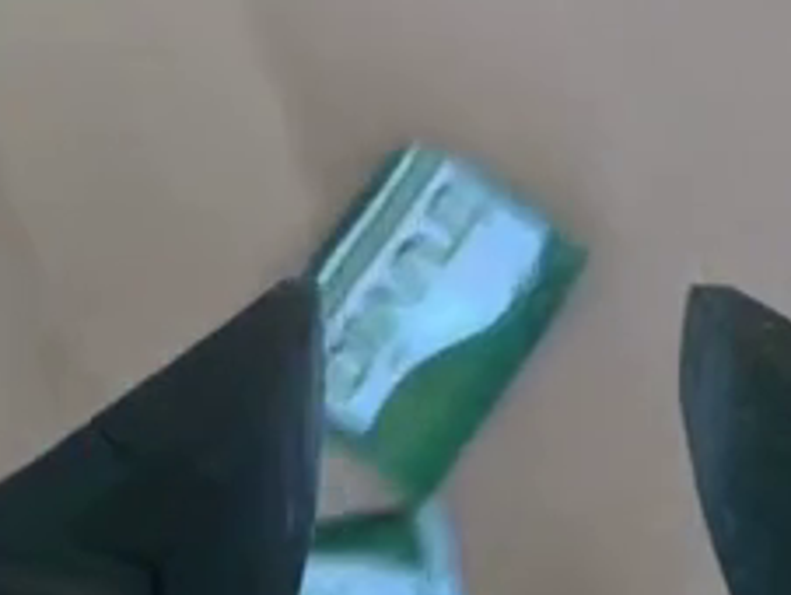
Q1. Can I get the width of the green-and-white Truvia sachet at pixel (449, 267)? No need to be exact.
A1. approximately 0.04 m

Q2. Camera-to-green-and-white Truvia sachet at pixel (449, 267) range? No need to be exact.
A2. approximately 0.19 m

